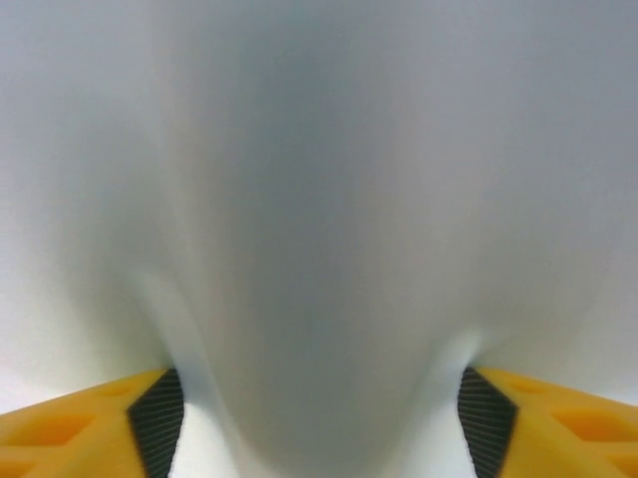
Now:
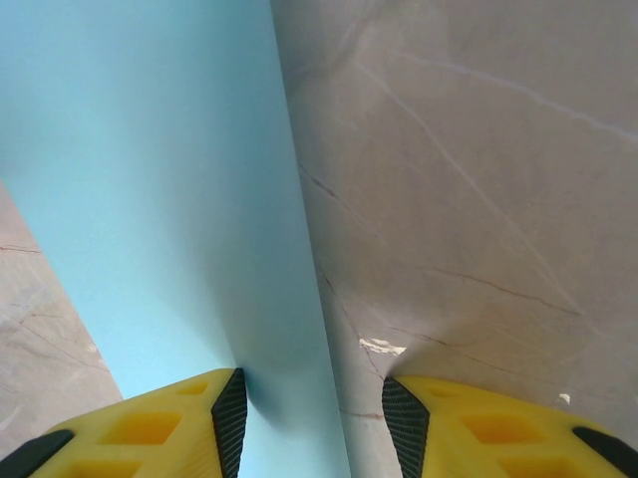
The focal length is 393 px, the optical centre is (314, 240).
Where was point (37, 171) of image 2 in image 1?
out of view
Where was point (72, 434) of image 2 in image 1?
on the gripper
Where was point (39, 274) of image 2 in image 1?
out of view
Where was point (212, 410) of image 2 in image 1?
on the gripper
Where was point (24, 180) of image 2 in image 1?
out of view
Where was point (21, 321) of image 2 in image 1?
out of view
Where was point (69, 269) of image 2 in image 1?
out of view
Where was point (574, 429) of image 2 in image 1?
on the gripper
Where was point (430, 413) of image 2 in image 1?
on the gripper
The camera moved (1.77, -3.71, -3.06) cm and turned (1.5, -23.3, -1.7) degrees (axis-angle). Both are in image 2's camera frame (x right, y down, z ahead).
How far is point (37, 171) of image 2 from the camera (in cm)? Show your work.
In image 1: out of view, so can't triangulate
Estimated depth ≈ 9.9 cm
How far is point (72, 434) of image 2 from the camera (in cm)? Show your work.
In image 1: it moves with the camera, so can't triangulate
Estimated depth ≈ 6.3 cm
